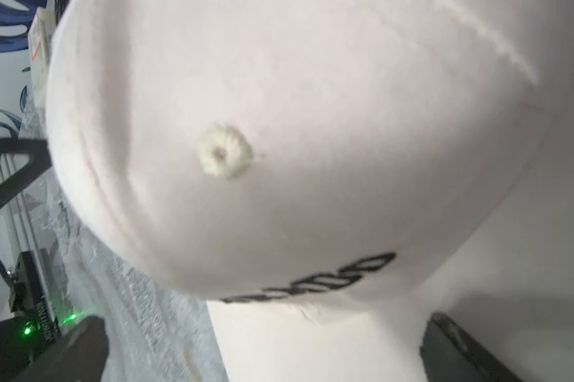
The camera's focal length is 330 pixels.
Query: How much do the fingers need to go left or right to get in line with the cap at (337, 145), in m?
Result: Right: 0.012m
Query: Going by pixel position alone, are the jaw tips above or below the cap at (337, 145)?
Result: Below
